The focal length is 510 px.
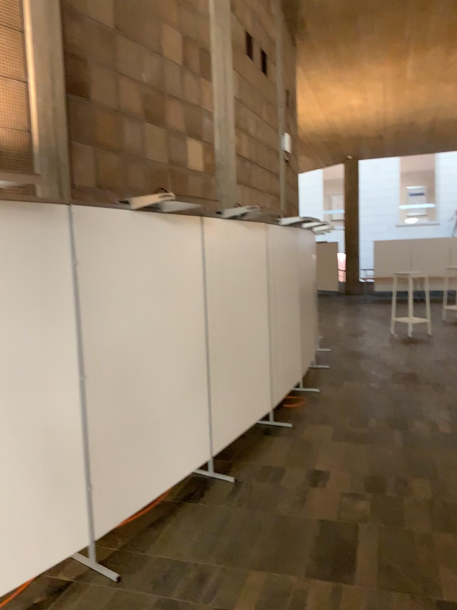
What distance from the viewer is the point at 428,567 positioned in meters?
2.59

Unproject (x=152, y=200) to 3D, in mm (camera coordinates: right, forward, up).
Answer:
(-456, 3064, 594)

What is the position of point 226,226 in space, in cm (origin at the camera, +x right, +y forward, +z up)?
(-1, 403, 57)

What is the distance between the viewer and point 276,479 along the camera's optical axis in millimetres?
3678

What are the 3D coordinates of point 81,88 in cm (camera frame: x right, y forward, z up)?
(-86, 295, 123)

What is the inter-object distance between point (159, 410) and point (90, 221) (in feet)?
4.22

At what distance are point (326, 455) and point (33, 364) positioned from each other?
8.36 feet

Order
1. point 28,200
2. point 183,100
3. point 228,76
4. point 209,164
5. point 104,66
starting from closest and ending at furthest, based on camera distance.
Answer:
1. point 28,200
2. point 104,66
3. point 183,100
4. point 209,164
5. point 228,76

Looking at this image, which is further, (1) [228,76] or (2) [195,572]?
(1) [228,76]

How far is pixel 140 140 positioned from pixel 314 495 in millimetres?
2672

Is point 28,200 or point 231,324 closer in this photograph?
point 28,200

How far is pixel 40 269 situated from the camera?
2438 millimetres

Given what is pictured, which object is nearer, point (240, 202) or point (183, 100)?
point (183, 100)

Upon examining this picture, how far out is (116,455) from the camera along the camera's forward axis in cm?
290

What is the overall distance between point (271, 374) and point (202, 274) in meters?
1.69

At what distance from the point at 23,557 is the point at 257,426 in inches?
103

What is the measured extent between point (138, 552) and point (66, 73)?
8.93 ft

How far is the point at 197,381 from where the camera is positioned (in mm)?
3666

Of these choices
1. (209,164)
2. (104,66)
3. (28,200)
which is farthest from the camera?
(209,164)

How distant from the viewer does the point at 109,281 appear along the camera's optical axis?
2828 millimetres

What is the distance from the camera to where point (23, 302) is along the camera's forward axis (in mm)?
2365

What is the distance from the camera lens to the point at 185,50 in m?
3.94

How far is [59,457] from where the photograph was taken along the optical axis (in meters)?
2.55
